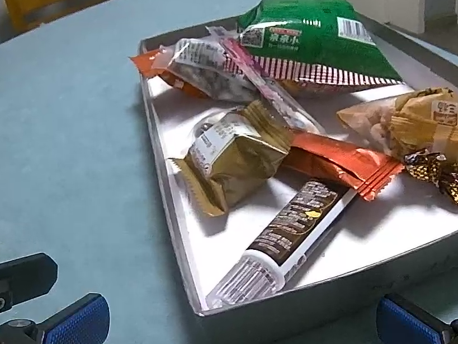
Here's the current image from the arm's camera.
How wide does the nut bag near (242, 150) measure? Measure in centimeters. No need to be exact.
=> 4 cm.
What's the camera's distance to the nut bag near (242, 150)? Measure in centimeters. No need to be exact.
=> 20 cm.
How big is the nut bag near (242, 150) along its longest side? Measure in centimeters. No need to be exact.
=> 6 cm.
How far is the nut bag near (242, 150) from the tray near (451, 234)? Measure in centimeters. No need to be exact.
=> 11 cm.
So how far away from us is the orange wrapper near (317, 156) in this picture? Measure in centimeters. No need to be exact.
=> 20 cm.
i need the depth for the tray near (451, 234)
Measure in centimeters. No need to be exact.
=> 14 cm.
